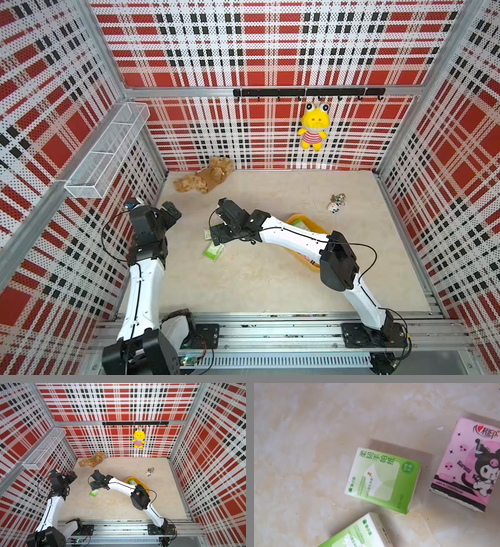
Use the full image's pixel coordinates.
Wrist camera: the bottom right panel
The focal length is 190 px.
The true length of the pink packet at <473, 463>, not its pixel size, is 7.3 cm.
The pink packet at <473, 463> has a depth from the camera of 17.3 cm.
